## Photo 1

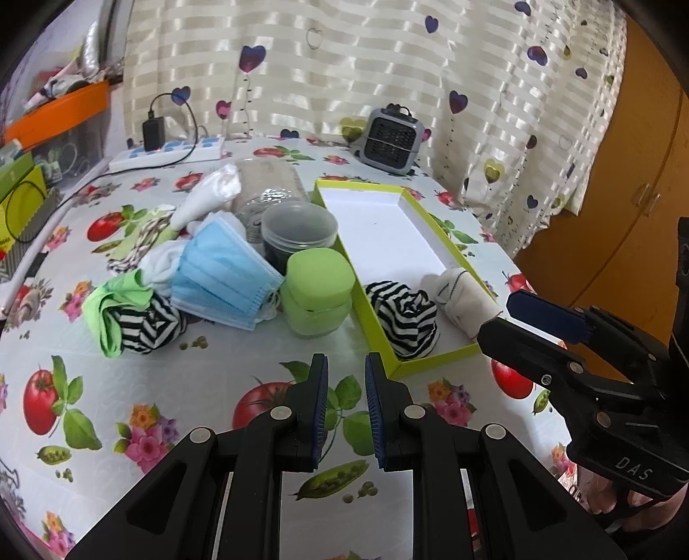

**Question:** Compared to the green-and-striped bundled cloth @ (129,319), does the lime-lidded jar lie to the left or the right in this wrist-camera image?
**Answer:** right

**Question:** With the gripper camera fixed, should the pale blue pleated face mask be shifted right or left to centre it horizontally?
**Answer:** right

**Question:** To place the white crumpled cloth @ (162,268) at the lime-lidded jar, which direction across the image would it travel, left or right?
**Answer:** right

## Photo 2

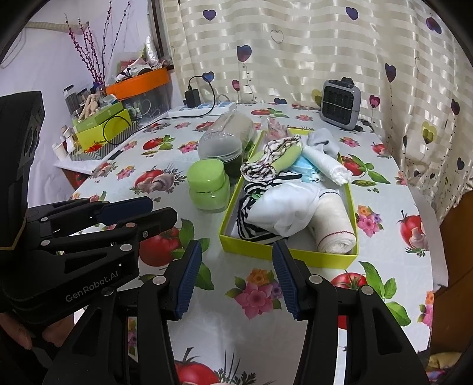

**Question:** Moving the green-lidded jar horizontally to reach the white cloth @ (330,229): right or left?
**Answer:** right

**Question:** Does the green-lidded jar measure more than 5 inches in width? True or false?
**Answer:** false

